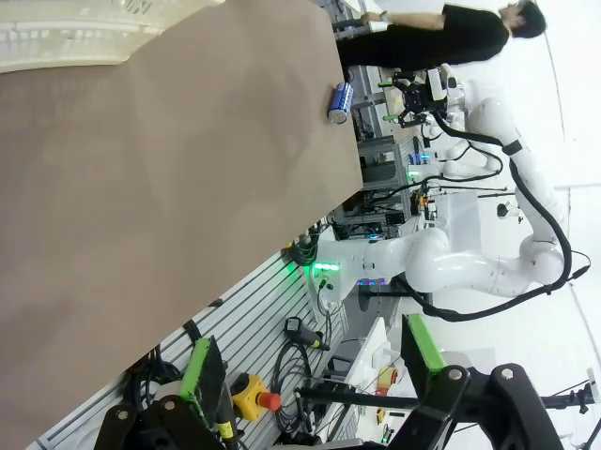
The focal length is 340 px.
The real-world distance between the spot at pixel (513, 60) and the spot at pixel (342, 172) is approximately 371.6 cm.
Measured in 3D, the distance from the spot at pixel (550, 93) to the spot at pixel (189, 53) is 421.9 cm.
The spot at pixel (564, 63) has a depth from the camera of 274.9 cm.
